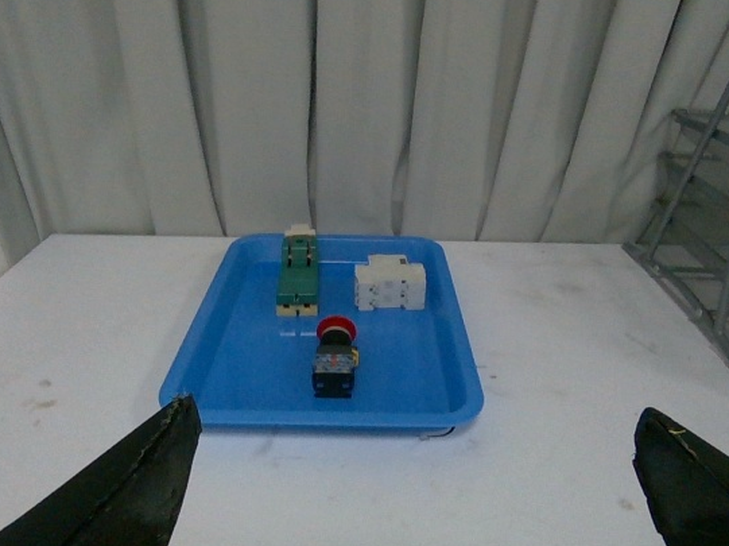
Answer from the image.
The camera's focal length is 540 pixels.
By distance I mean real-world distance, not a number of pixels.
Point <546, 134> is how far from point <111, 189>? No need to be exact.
560 mm.
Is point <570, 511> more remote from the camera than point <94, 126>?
Nope.
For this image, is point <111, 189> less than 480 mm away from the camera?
Nope.
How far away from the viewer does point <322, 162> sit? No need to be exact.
676 mm.
